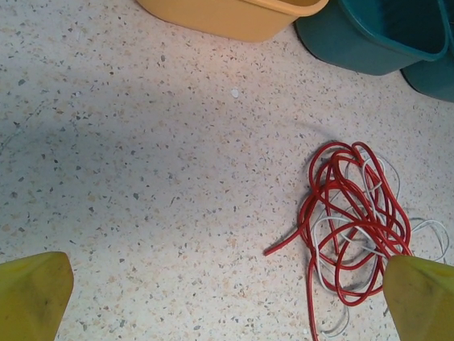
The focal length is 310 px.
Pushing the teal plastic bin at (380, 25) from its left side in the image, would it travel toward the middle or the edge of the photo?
The edge.
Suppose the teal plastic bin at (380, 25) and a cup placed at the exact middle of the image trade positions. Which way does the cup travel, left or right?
Right.
